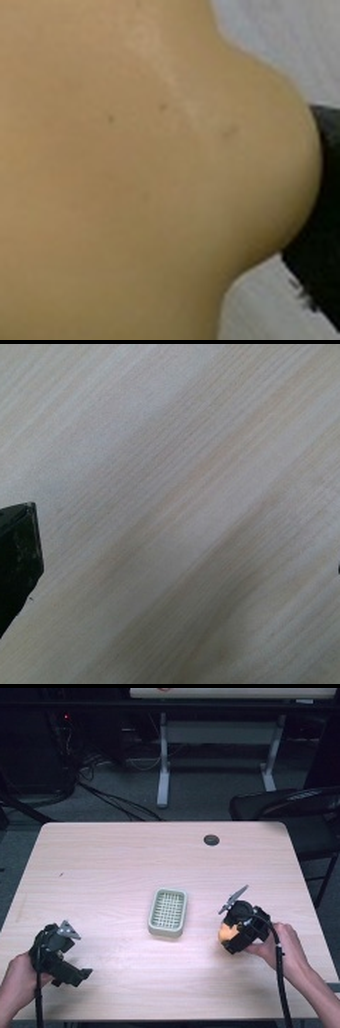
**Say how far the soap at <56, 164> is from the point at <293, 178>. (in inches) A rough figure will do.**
1 inch.

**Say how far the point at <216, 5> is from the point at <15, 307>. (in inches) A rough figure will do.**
4 inches.

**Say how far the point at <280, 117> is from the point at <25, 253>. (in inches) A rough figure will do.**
1 inch.

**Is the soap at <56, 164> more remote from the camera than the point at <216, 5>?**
No.

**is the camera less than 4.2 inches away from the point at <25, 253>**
Yes.

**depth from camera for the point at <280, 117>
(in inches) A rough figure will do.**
3 inches.

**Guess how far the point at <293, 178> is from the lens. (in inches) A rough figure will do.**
3 inches.

